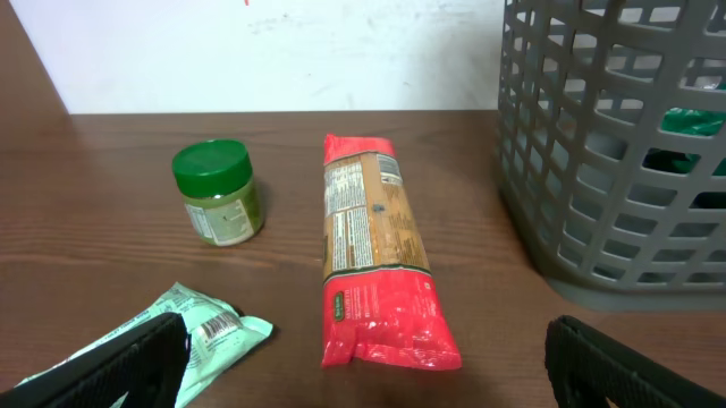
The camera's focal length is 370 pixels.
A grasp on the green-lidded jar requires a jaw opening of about 2.4 inches.
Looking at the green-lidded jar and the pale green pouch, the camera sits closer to the pale green pouch.
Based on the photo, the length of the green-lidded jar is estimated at 3.9 inches.
